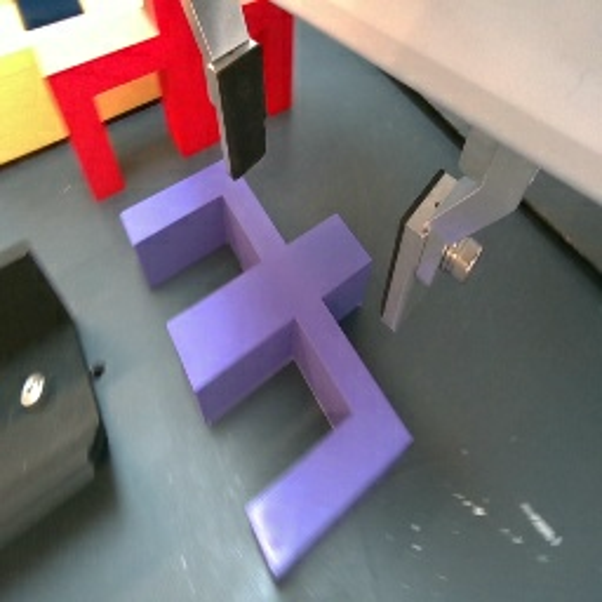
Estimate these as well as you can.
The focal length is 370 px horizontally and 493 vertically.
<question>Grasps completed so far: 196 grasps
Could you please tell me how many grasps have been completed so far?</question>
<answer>196 grasps</answer>
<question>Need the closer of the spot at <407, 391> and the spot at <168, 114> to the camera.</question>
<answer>The spot at <407, 391></answer>
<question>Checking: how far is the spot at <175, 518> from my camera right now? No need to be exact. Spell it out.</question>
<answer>Sixteen centimetres</answer>
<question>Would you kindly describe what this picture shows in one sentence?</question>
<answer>A purple block with several arms lies on a dark grey surface between two metal gripper fingers, with red and yellow objects in the background.</answer>
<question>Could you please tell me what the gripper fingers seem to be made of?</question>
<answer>They seem to be made of metal, with dark pads on them.</answer>
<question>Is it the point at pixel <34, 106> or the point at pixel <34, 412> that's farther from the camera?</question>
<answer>The point at pixel <34, 106></answer>
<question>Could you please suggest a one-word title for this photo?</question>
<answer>Gripper</answer>
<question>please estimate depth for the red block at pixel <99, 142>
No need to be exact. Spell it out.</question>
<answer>Twenty-two centimetres</answer>
